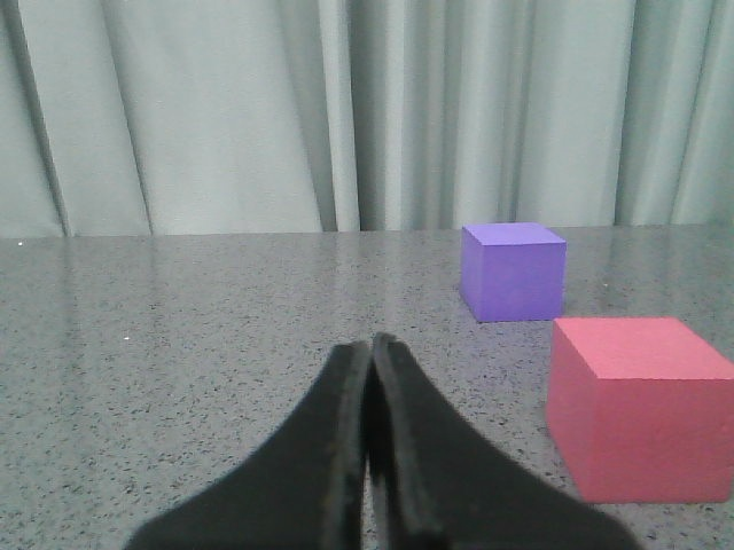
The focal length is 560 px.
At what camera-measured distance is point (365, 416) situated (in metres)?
0.100

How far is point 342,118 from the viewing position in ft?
2.048

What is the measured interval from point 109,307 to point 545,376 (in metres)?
0.334

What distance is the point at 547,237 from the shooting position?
0.409m

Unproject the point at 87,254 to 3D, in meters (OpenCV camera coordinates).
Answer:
(-0.290, 0.006, 0.587)

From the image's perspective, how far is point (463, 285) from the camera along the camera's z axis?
45.7 centimetres

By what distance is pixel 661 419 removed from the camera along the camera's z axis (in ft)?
0.739

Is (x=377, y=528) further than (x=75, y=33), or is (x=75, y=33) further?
(x=75, y=33)

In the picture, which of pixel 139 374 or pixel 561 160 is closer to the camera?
pixel 139 374

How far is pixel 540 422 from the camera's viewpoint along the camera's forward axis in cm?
29.2

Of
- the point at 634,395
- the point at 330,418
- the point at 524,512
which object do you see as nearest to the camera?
the point at 524,512

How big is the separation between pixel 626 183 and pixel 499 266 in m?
0.371

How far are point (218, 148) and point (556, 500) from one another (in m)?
0.621

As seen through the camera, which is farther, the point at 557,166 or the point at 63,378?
the point at 557,166

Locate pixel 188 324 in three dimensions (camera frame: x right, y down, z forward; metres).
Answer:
(-0.133, 0.056, 0.418)

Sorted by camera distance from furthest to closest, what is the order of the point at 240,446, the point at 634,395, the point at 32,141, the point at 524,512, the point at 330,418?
the point at 32,141, the point at 240,446, the point at 634,395, the point at 330,418, the point at 524,512

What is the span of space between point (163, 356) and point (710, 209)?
0.645 m

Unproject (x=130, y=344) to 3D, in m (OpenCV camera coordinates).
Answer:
(-0.163, 0.065, 0.388)

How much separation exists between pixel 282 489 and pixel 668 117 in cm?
69.6

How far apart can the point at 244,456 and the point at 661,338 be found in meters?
0.198

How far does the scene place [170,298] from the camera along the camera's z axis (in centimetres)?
46.9

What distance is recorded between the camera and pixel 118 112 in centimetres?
61.8

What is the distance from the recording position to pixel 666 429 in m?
0.226
